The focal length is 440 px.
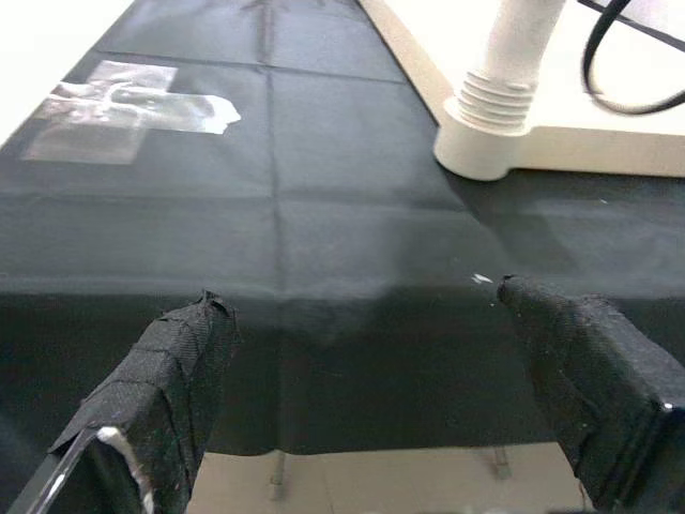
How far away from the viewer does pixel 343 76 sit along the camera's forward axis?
1.372ft

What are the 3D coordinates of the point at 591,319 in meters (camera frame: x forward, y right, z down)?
(0.075, 0.043, 0.011)

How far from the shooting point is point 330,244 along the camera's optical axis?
0.244m

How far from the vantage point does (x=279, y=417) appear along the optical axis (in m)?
0.248

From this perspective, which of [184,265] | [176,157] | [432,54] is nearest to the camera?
[184,265]

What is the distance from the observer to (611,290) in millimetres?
238

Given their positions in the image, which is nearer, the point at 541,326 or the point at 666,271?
the point at 541,326

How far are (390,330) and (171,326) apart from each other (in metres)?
0.158

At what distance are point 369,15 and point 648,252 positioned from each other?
0.465 meters

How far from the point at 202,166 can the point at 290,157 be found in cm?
6.0

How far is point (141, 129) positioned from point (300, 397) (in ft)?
0.715

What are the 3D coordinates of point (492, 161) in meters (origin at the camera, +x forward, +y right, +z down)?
(0.293, 0.100, -0.066)

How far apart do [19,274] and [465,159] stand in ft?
0.875

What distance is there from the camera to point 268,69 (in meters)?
0.405

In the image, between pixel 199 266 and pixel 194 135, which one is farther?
pixel 194 135

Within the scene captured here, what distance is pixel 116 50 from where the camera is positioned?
0.390 m

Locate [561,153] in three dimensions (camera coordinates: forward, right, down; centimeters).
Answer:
(31.3, 15.7, -7.7)

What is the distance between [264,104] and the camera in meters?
0.354

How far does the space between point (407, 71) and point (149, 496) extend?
16.90 inches

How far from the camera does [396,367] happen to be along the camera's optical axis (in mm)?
235

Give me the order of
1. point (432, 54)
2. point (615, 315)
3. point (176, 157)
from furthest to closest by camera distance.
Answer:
point (432, 54) > point (176, 157) > point (615, 315)

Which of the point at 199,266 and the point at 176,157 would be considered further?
the point at 176,157

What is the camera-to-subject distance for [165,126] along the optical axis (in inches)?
12.22
